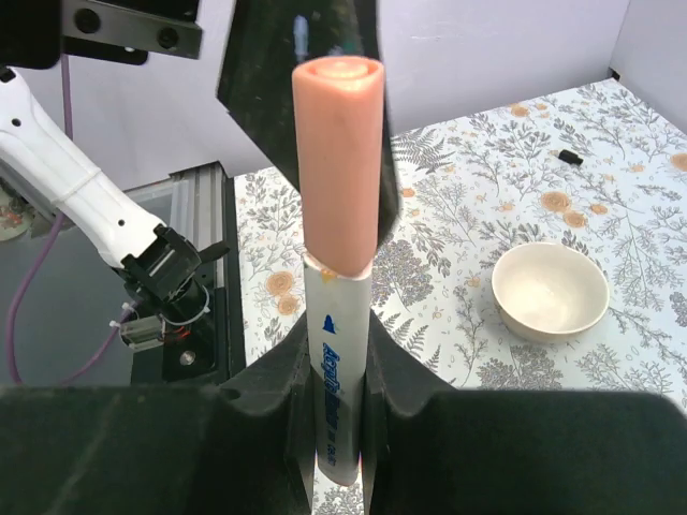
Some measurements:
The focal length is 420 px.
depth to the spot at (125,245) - 44.0 centimeters
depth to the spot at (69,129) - 63.8 centimeters
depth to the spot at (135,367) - 53.6 centimeters
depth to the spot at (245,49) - 10.7 centimeters
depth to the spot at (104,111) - 65.3 centimeters
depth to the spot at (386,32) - 64.8 centimeters
